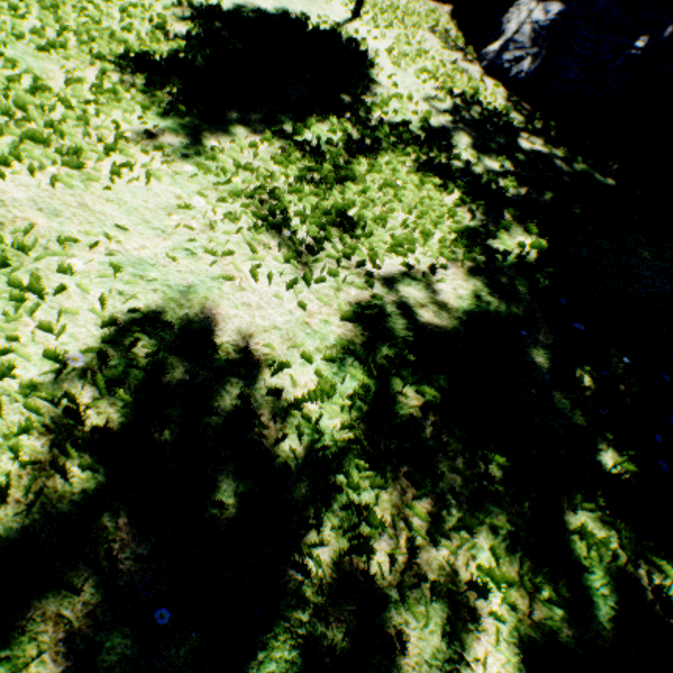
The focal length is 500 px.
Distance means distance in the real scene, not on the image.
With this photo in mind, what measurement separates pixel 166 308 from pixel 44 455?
3.36 feet

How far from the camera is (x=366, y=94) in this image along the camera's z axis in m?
5.76

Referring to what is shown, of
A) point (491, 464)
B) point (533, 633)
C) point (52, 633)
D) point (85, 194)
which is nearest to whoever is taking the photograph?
point (52, 633)

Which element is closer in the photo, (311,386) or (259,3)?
(311,386)

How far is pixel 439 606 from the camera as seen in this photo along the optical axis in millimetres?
2346

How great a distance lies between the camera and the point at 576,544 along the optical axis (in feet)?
9.13

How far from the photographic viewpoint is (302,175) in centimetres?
411

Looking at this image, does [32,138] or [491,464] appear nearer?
[491,464]

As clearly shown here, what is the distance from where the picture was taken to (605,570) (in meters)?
2.74

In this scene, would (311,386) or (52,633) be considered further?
(311,386)

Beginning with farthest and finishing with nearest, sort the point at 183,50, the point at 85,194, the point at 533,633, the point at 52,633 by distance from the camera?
the point at 183,50 > the point at 85,194 > the point at 533,633 > the point at 52,633

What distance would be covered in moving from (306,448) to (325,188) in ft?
7.75

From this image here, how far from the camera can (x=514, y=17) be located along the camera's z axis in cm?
836

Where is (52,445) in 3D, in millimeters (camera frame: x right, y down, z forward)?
(-1150, 430, 2025)

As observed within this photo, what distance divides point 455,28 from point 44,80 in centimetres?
871

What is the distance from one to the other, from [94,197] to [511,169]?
4.58 m

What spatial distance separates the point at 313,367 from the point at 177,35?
463 cm

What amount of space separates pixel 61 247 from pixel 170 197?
988mm

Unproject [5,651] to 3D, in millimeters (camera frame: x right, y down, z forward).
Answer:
(-1053, 984, 1666)

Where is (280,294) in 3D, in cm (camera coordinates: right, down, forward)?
(-37, -29, 320)

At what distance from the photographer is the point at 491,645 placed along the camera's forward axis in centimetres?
232

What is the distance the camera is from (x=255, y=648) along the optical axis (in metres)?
2.00

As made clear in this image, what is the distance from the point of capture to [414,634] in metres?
2.24
